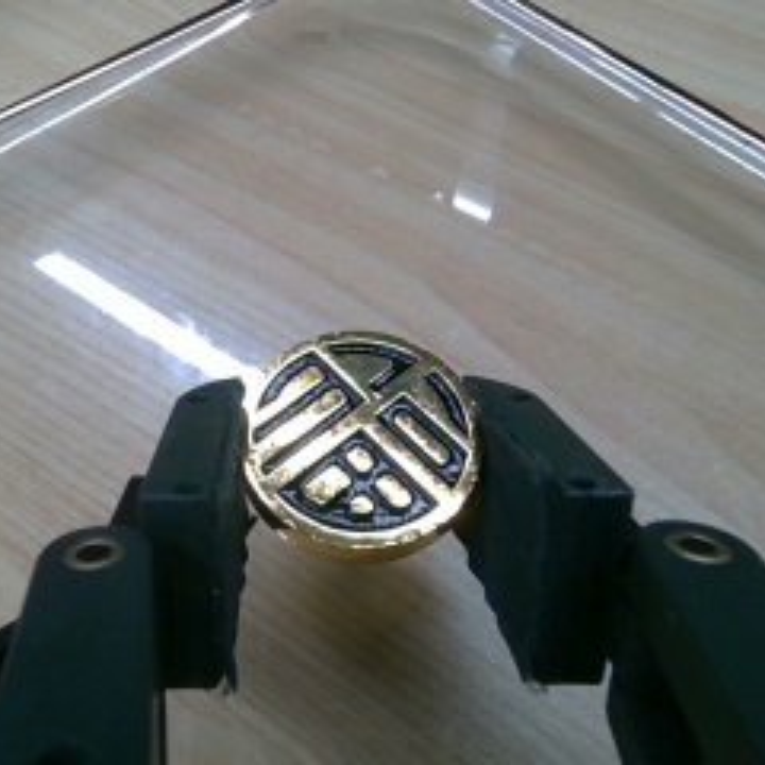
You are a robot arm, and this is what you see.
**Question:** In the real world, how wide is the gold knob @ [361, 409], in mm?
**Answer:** 29

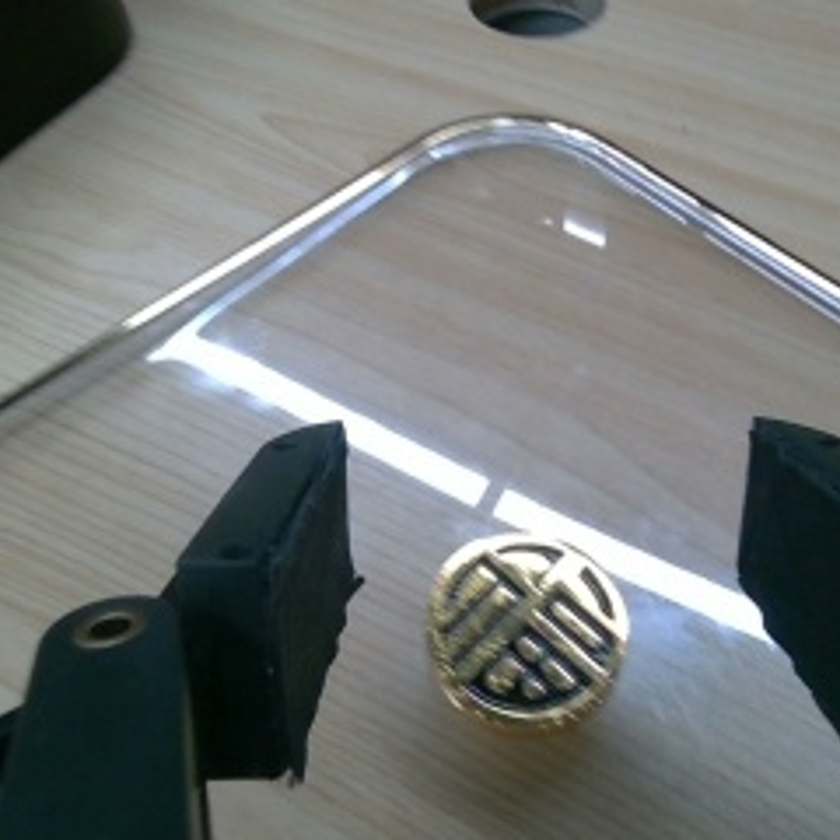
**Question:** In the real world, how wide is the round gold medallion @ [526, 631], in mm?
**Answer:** 34

